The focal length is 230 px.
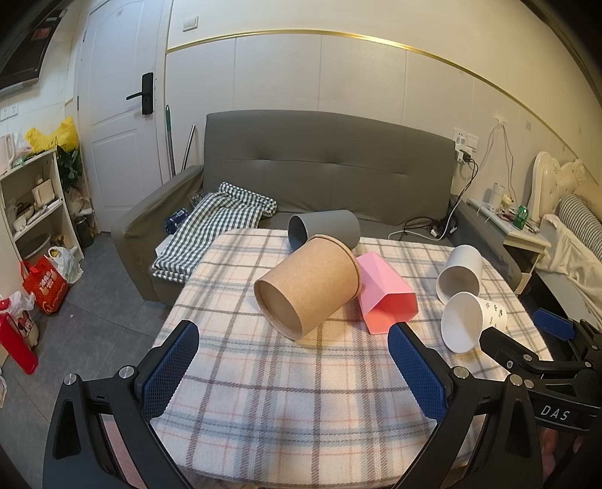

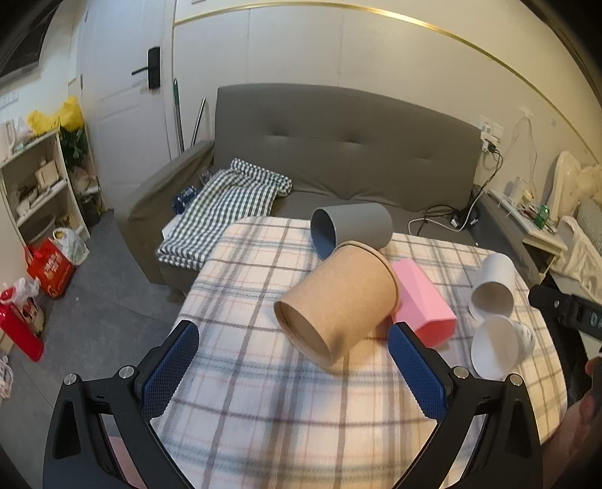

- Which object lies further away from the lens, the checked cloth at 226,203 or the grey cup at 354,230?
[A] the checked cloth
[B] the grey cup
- A
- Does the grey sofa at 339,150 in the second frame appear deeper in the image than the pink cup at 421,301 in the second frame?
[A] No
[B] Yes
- B
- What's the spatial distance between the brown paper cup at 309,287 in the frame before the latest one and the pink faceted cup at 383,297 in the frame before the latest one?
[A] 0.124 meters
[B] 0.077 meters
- B
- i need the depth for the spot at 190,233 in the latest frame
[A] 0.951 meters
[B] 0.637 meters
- B
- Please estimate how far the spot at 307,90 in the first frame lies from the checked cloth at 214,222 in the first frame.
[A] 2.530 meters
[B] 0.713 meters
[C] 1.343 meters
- B
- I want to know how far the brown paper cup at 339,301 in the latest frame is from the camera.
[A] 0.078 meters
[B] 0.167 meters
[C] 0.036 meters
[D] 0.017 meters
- B
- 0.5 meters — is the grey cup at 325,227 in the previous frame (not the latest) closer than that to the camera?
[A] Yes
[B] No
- A
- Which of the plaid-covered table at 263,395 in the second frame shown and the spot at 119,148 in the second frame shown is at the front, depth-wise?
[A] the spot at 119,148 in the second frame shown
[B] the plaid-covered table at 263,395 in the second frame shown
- B
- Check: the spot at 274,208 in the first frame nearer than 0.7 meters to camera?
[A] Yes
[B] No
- B
